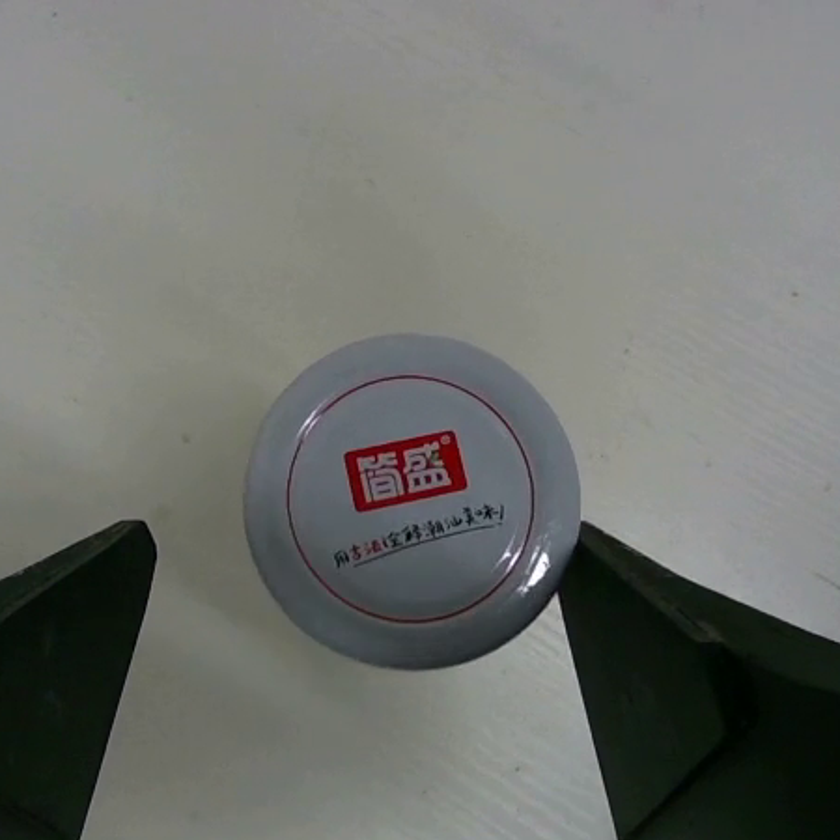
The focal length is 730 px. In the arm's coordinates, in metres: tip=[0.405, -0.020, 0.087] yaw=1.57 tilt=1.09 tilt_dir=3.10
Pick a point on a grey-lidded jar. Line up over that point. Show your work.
Grey-lidded jar: at (411, 497)
Where the gripper would land: (349, 539)
Error right in the picture: about 0.010 m
Error up in the picture: about 0.005 m
Picture right, in the arm's axes = (cos(yaw), sin(yaw)) = (cos(1.57), sin(1.57)) = (0.001, 1.000)
Picture up, in the arm's axes = (-sin(yaw), cos(yaw)) = (-1.000, 0.001)
Move = error right * picture right + error up * picture up = 0.010 * (0.001, 1.000) + 0.005 * (-1.000, 0.001) = (-0.005, 0.010) m
Target = tip + move = (0.405, -0.020) + (-0.005, 0.010) = (0.400, -0.010) m
Distance to move = sqrt((-0.005)^2 + 0.010^2) = 0.011 m
Lined up before the move (within 0.02 m)? 0.011 < 0.02, so yes
